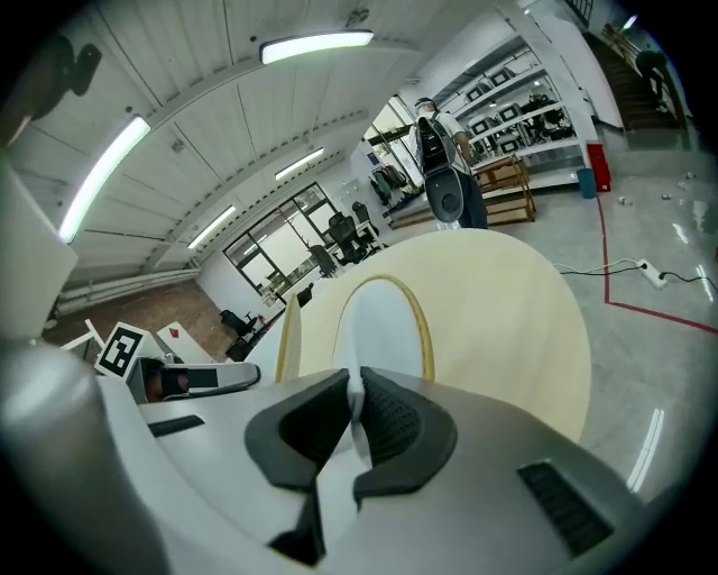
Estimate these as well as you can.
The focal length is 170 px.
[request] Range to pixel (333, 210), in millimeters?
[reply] 5315 mm
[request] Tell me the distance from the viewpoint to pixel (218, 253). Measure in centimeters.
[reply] 420.1 cm
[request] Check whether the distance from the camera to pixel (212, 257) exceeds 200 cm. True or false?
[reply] True
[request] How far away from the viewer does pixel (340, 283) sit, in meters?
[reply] 0.858 m
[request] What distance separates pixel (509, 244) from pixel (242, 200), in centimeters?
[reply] 486.8 cm
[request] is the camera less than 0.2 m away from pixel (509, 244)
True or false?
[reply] False
